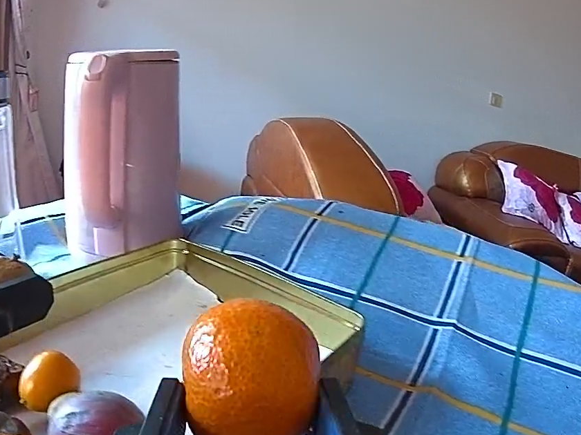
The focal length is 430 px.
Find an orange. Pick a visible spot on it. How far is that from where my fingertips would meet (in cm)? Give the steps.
Where the fingertips would meet: at (249, 397), depth ~ 12.9 cm
Orange: at (250, 355), depth ~ 10.5 cm
Forward = object depth - fingertip depth = 10.5 - 12.9 = -2.4 cm
Right of the fingertips ~ 0.0 cm
Down from the fingertips ~ -1.8 cm
Total distance = sqrt(forward**2 + right**2 + down**2) = sqrt((-2.4)**2 + 0.0**2 + (-1.8)**2) = 3.0 cm
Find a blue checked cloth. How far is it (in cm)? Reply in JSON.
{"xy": [500, 373], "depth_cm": 28.4}
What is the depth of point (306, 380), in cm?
10.6
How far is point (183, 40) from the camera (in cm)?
214.0
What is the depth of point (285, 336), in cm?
10.9
